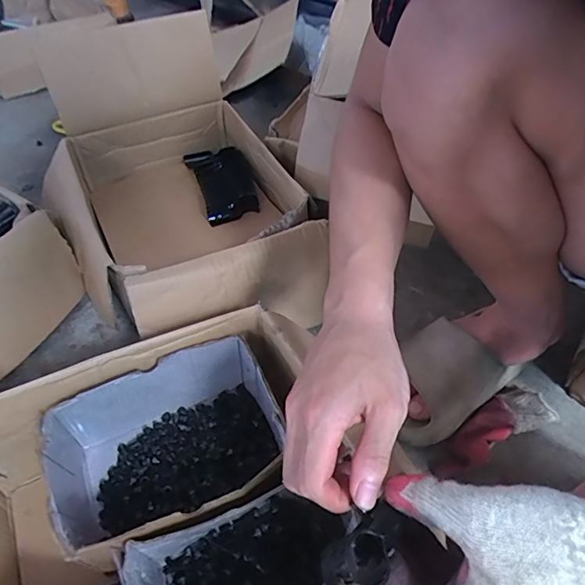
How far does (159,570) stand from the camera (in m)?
0.440

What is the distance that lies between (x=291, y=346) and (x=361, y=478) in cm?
18.1

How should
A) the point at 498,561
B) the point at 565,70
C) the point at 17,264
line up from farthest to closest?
the point at 17,264 > the point at 565,70 > the point at 498,561

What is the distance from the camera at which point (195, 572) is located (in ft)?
1.399

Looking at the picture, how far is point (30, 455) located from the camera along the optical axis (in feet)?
1.608

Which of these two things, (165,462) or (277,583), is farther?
(165,462)

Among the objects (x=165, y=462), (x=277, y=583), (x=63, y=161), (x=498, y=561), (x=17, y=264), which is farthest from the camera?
(x=63, y=161)

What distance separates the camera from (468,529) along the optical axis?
251mm

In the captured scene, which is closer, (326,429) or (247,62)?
(326,429)

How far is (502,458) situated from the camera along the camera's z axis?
52.6 centimetres

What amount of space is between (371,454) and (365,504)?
3.0cm

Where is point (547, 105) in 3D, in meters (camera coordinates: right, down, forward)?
(0.157, -0.115, 0.286)

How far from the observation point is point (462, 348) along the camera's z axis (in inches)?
20.59

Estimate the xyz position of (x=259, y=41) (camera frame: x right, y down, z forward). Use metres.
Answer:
(-0.076, -0.573, 1.066)

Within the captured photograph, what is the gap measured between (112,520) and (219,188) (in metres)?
0.500

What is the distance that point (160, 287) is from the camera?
53.2cm

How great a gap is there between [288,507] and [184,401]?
0.168m

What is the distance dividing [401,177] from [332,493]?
0.846ft

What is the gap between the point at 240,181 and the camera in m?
0.770

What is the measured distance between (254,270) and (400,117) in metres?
0.290

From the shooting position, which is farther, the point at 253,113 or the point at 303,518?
the point at 253,113

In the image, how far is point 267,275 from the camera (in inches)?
22.65

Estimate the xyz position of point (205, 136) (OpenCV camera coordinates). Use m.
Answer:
(-0.155, -0.278, 0.831)
